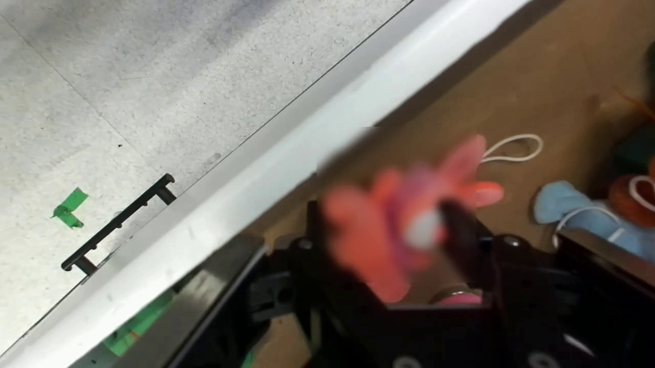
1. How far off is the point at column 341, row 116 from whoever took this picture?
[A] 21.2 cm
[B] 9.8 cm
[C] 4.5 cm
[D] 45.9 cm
[B]
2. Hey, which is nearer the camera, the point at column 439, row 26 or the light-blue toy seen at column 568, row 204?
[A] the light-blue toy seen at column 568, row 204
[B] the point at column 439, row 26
[B]
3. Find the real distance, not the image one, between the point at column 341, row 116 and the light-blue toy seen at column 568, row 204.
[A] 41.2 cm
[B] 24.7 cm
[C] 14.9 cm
[C]
